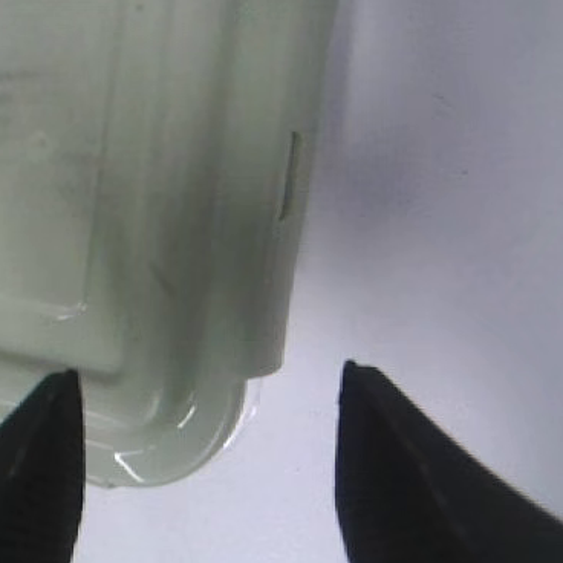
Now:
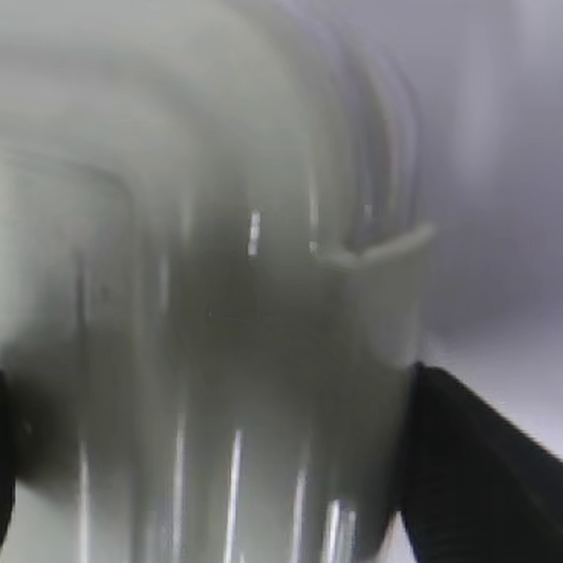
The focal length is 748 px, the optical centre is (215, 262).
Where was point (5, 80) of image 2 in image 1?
out of view
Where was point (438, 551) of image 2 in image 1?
on the gripper
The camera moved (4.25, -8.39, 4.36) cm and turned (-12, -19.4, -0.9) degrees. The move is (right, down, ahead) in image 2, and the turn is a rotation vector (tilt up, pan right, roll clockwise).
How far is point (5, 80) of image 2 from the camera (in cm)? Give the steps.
Same point in image 1: out of view, so can't triangulate
Estimated depth ≈ 9.9 cm
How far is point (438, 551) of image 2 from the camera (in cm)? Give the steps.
Same point in image 1: it moves with the camera, so can't triangulate
Estimated depth ≈ 10.3 cm
